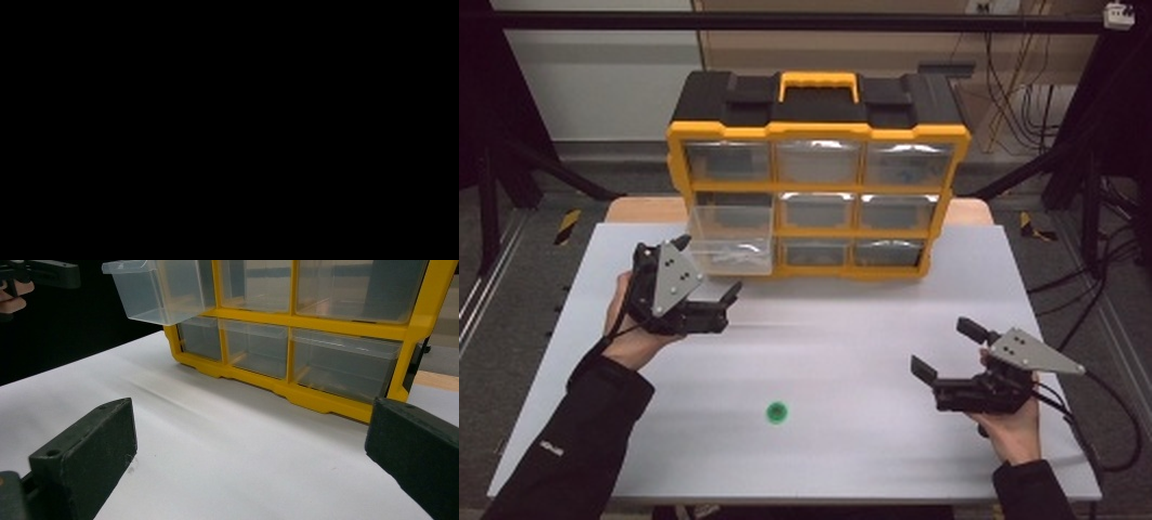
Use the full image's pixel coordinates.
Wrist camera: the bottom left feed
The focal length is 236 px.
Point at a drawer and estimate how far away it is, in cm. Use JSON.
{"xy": [154, 288], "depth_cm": 29.2}
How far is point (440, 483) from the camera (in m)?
0.067
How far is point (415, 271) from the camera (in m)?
0.199
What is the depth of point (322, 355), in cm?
28.9
